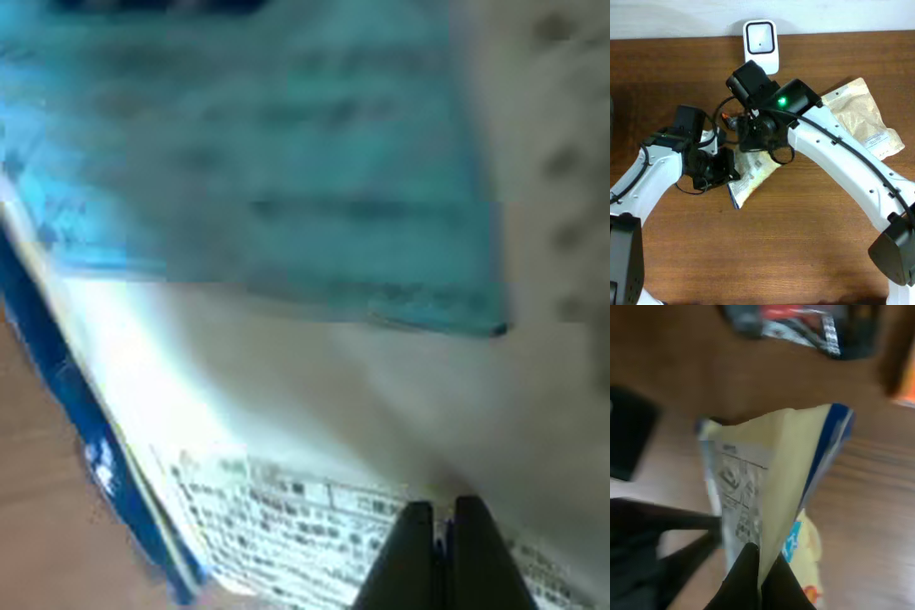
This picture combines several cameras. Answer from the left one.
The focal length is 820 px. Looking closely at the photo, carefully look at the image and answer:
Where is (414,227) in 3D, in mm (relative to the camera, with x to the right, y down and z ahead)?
(12, -8, 87)

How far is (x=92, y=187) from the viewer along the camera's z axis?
0.362 feet

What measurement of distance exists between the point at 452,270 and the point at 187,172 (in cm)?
3.4

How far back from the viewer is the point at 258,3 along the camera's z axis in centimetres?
8.1

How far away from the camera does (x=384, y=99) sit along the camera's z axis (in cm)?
8.0

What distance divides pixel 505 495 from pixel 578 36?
5.5 centimetres

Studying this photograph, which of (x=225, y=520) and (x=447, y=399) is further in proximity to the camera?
(x=225, y=520)

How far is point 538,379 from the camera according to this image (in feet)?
0.289

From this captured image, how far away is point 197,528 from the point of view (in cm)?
15.2

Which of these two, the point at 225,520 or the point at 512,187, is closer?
the point at 512,187

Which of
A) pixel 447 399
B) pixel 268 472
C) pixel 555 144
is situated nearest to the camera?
pixel 555 144

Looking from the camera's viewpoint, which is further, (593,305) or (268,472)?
(268,472)

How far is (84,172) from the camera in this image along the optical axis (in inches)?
4.31

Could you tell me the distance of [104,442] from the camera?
148mm

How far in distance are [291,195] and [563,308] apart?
0.033 metres

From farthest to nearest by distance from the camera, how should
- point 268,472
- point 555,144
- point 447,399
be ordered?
point 268,472 → point 447,399 → point 555,144

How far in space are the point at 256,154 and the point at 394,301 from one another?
0.022 m

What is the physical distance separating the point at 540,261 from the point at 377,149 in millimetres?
20

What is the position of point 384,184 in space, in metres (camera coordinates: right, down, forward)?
(0.009, -0.013, 0.086)

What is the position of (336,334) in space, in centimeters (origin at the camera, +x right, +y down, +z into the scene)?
(0.4, 0.3, 10.0)

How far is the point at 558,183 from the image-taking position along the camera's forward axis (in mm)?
75

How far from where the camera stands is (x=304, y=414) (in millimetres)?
111
